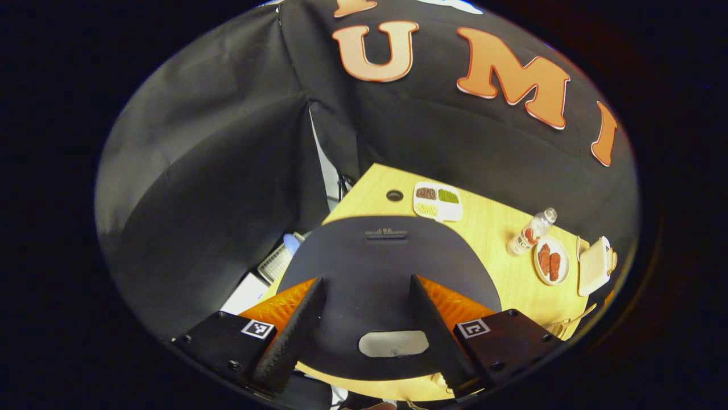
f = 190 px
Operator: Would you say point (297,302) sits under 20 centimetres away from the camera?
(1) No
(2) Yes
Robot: (2)
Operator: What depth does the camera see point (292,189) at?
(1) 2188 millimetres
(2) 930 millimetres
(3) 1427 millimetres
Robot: (2)
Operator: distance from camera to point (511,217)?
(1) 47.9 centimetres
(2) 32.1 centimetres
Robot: (1)
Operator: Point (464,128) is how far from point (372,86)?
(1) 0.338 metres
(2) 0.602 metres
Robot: (1)
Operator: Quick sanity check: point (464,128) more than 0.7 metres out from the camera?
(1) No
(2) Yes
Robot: (1)
